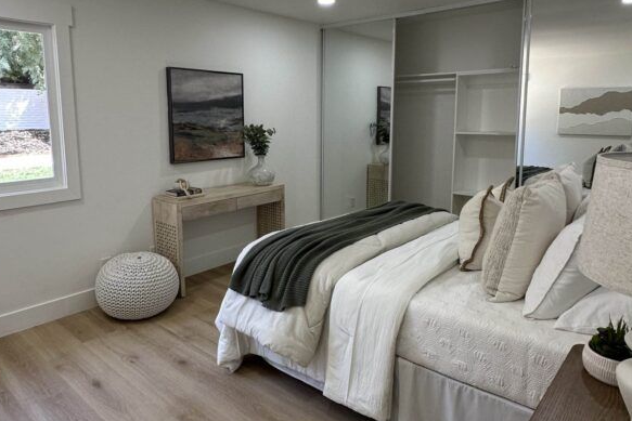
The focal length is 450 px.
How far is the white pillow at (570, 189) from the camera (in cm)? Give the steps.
Edges: (566, 165), (578, 216)
Actual span ~ 23.9 cm
Apparent span = sqrt((578 - 566)**2 + (216 - 165)**2) = 52 px
Distance = focal length * actual span / apparent span = 450 * 23.9 / 52 = 206.8 cm
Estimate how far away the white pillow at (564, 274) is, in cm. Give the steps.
Edges: (584, 220), (522, 313)
Actual span ~ 42.0 cm
Apparent span = sqrt((584 - 522)**2 + (313 - 220)**2) = 112 px
Distance = focal length * actual span / apparent span = 450 * 42.0 / 112 = 168.8 cm
